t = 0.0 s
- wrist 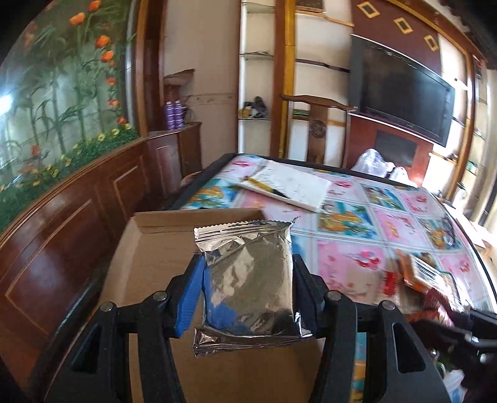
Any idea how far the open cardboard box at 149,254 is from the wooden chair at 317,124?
That's roughly 107.7 cm.
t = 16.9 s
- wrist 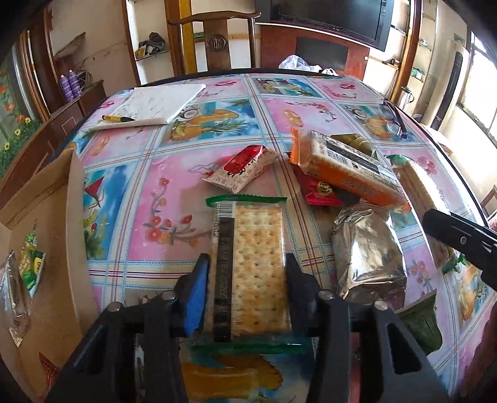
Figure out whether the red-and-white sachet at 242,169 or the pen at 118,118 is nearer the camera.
The red-and-white sachet.
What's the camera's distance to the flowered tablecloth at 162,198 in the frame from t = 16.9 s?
Maybe 16.1 cm.
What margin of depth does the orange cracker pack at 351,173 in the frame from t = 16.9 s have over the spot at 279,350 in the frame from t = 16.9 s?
Around 5.1 cm, I think.
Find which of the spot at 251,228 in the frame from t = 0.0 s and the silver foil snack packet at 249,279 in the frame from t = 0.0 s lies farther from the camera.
The farther one is the spot at 251,228 in the frame from t = 0.0 s.
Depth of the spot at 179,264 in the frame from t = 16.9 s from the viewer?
12.7 cm from the camera.
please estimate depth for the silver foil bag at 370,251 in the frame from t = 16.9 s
About 10.6 cm from the camera.
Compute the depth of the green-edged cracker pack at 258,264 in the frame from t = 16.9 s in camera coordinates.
Close to 10.7 cm.
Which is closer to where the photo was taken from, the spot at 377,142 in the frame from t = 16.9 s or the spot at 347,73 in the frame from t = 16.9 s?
the spot at 377,142 in the frame from t = 16.9 s
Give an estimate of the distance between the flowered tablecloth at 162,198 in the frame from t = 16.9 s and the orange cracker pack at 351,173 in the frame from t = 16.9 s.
That's roughly 16.2 cm.
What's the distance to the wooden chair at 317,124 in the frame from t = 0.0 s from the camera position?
It's 98.4 cm away.
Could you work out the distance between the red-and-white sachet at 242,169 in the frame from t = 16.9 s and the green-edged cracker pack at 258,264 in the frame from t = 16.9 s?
Just about 8.1 cm.
